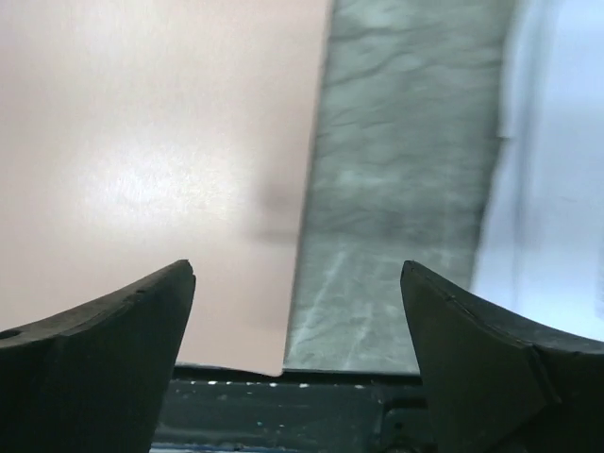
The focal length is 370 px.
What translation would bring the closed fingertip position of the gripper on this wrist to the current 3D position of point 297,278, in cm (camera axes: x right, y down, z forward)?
(-0.2, 1.4, 7.3)

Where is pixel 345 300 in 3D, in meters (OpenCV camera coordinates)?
(0.022, 0.046, 0.226)

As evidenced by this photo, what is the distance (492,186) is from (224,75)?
151 mm

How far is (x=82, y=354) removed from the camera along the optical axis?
78 millimetres

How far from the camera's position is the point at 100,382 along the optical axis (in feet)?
0.280

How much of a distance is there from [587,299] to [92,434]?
256 mm

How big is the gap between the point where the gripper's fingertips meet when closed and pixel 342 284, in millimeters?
79

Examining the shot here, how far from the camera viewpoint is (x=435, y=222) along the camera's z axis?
8.15 inches

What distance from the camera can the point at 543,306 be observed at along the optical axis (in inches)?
8.78

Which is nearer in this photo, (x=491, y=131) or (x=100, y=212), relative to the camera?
(x=491, y=131)

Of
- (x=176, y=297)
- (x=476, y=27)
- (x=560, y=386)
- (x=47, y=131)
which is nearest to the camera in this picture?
(x=560, y=386)

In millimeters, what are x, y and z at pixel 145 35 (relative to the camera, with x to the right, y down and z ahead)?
(-79, -92, 178)

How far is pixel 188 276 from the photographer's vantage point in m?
0.146

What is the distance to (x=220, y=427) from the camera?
0.862ft

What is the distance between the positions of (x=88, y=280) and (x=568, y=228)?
0.284 m

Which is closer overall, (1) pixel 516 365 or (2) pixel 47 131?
(1) pixel 516 365

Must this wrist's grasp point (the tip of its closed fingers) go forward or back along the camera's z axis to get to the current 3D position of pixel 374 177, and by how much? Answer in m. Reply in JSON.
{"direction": "forward", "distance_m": 0.050}

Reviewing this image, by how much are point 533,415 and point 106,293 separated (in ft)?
0.772

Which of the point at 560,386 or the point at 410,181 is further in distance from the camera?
the point at 410,181

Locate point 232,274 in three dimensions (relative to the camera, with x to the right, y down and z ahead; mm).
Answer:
(-46, 30, 222)

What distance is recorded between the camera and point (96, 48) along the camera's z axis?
0.181 m

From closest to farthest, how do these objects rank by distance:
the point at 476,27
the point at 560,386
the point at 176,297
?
1. the point at 560,386
2. the point at 176,297
3. the point at 476,27

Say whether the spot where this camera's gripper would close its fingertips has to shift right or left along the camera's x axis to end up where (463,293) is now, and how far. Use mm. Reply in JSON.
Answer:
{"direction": "right", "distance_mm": 49}

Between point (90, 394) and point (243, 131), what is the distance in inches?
5.58

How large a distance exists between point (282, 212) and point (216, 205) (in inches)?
1.46

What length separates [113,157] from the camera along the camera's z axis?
0.656 feet

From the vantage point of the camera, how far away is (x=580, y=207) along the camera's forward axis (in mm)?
201
